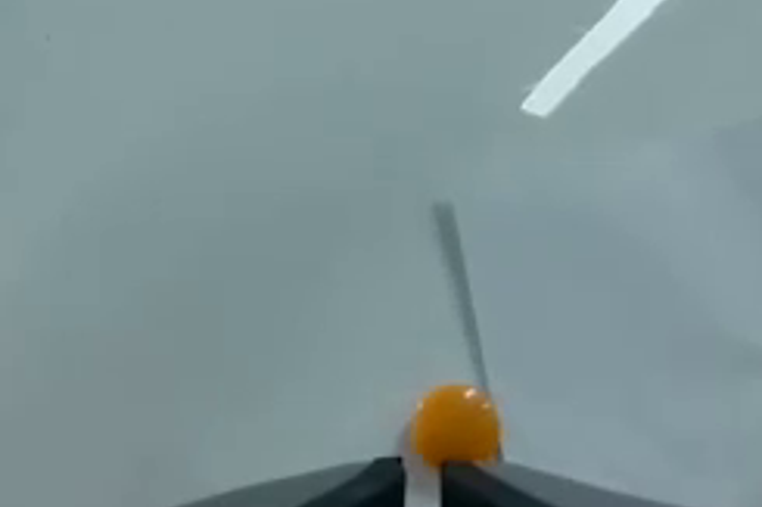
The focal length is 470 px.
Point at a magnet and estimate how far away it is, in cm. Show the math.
Location: (455, 427)
Edges: (408, 427), (499, 427)
Span in pixels = 499 - 408 = 91 px
Real span: about 2.9 cm
Depth = focal length * real span / span in pixels = 470 * 2.9 / 91 = 15.0 cm
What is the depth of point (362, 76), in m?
0.213
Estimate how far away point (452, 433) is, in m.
0.143
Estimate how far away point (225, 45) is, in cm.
22.0
